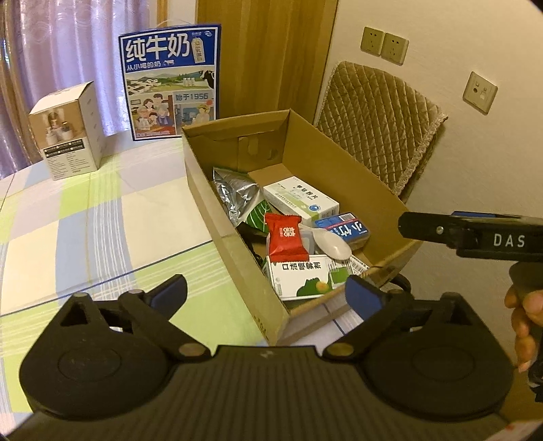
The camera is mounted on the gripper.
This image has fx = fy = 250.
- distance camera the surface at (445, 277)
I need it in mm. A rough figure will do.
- 692 mm
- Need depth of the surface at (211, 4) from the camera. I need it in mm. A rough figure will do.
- 476 mm
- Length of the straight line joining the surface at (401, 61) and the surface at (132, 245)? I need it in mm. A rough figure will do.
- 828 mm
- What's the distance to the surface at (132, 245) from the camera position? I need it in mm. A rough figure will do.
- 365 mm
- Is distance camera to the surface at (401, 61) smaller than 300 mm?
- Nope
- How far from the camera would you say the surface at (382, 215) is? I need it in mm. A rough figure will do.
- 335 mm
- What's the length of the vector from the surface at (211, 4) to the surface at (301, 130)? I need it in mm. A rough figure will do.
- 446 mm
